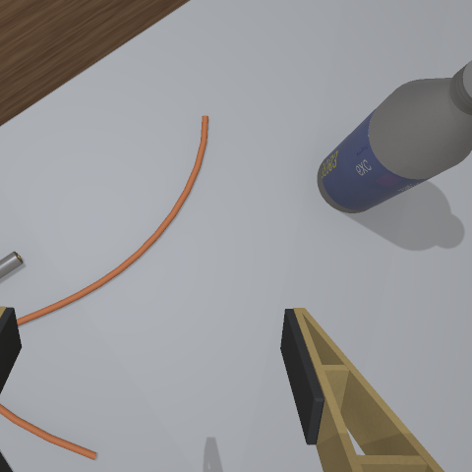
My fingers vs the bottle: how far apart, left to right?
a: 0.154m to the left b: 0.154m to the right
b: 0.154m to the right

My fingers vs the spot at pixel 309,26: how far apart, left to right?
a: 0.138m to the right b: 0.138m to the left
a: 0.138m to the right

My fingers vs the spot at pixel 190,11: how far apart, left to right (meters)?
0.016m to the right

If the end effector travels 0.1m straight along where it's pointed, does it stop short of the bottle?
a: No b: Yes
b: Yes

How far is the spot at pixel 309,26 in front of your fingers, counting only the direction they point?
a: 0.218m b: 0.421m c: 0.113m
b: 0.421m

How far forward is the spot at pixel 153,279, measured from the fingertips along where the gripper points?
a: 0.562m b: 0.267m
b: 0.267m

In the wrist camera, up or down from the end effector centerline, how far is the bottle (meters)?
0.005m up

